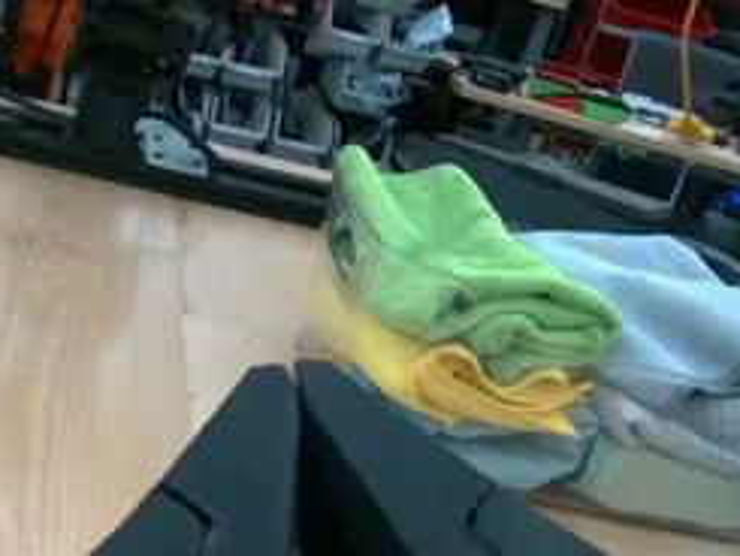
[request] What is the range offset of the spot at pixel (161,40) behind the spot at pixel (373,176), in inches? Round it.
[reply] 6
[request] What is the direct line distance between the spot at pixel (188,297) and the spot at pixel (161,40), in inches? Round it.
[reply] 9
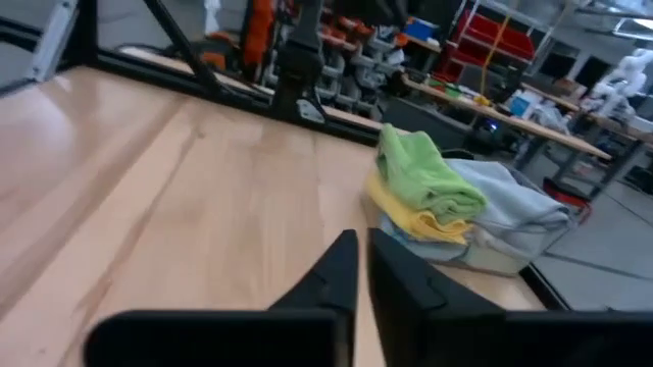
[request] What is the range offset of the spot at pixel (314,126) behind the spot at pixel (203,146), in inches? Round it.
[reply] 8
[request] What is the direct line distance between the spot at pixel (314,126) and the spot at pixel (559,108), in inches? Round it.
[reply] 136
